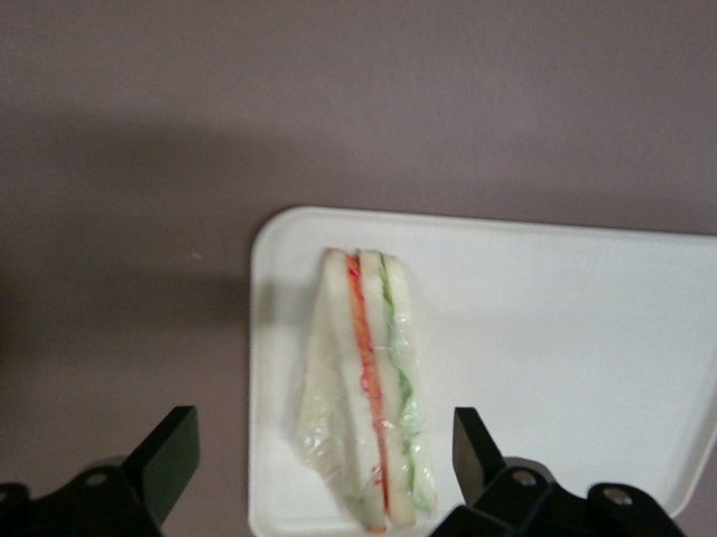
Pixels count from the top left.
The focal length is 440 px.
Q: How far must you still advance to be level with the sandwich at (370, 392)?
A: Depth-wise, along the approach, the sandwich at (370, 392) lies in front of the fingers by 2.7 inches.
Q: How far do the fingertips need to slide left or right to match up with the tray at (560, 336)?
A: The left/right gap between the gripper fingers and the tray at (560, 336) measures 6.3 inches right.
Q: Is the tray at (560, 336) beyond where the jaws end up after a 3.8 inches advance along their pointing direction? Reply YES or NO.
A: YES
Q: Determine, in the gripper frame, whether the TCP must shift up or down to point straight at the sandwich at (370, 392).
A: In the gripper's frame, the vertical direction toward the sandwich at (370, 392) is down.
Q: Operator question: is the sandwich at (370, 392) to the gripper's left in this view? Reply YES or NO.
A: NO
